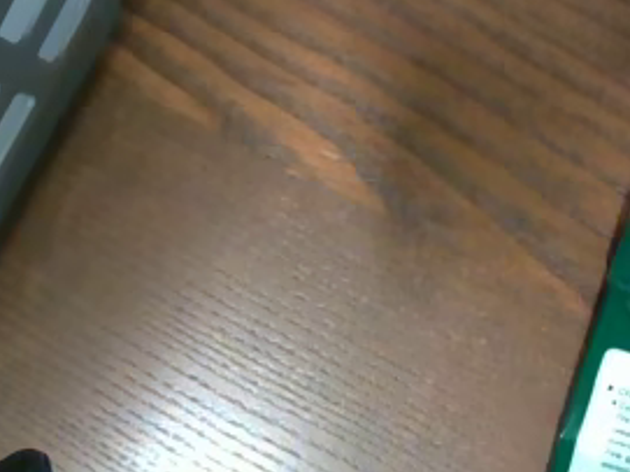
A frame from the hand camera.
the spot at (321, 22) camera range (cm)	23.8
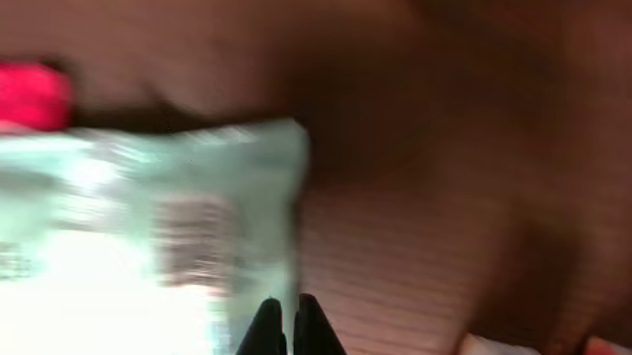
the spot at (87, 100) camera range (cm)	12.0
